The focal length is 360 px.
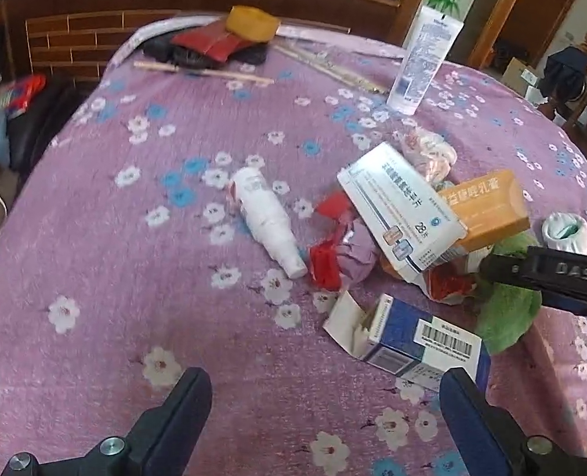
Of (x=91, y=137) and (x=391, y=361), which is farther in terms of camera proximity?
(x=91, y=137)

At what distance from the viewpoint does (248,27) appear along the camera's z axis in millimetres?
437

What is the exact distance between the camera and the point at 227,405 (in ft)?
0.613

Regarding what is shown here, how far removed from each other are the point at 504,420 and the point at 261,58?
1.715 feet

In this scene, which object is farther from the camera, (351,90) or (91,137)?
(351,90)

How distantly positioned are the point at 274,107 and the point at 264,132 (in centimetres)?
5.9

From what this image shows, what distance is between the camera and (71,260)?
22.5 centimetres

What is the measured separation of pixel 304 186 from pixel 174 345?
0.182 meters

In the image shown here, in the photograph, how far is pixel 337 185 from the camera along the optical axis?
0.332 meters

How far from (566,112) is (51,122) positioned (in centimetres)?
357.0

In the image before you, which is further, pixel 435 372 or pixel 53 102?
pixel 53 102

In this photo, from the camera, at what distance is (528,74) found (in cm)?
268.2

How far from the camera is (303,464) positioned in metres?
0.170

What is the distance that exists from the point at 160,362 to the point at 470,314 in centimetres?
23.4

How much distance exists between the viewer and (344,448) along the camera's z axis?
0.591 ft

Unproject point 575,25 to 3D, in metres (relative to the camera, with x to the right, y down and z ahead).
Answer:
(3.611, -3.060, 3.012)

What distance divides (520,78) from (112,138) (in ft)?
12.398

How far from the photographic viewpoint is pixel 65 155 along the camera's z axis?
0.291m

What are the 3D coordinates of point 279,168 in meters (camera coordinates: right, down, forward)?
(-0.013, -0.066, 0.332)

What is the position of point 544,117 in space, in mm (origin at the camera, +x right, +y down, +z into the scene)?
(576, -305, 655)

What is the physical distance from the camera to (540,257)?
0.533 feet

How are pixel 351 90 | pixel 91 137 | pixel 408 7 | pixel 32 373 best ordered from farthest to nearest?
1. pixel 408 7
2. pixel 351 90
3. pixel 91 137
4. pixel 32 373

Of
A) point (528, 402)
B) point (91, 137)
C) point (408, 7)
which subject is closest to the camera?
point (528, 402)
